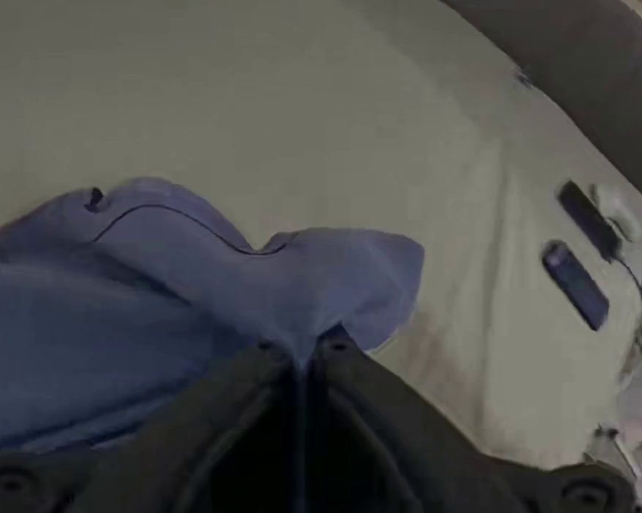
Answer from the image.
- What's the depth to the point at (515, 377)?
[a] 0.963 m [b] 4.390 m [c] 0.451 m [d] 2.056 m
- [c] 0.451 m
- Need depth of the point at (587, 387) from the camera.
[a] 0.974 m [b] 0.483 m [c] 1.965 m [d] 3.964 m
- [b] 0.483 m
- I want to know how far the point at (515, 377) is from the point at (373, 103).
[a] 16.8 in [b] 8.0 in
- [a] 16.8 in
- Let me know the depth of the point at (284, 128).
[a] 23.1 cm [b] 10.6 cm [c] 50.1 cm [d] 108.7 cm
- [c] 50.1 cm
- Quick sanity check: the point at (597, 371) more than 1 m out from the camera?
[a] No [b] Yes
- [a] No
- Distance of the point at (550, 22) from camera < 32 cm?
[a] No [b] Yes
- [a] No
